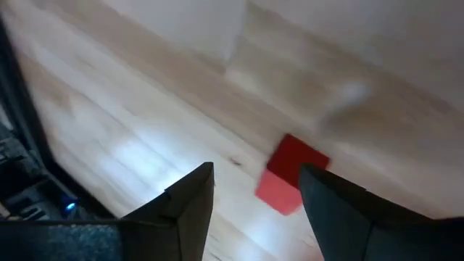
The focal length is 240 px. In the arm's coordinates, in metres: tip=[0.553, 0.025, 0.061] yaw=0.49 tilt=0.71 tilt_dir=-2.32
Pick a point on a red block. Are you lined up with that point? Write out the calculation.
Red block: at (291, 174)
Going straight down, the gripper lands at: (292, 139)
Error right in the picture ≈ 0.006 m
Error up in the picture ≈ -0.016 m
Picture right, in the arm's axes = (cos(yaw), sin(yaw)) = (cos(0.49), sin(0.49)) = (0.882, 0.471)
Picture up, in the arm's axes = (-sin(yaw), cos(yaw)) = (-0.471, 0.882)
Move = error right * picture right + error up * picture up = 0.006 * (0.882, 0.471) + (-0.016) * (-0.471, 0.882) = (0.013, -0.011) m
New position = tip + move = (0.553, 0.025) + (0.013, -0.011) = (0.566, 0.014) m
Length of the move = sqrt(0.013^2 + (-0.011)^2) = 0.017 m
Lined up (within 0.02 m)? 0.017 < 0.02, so yes
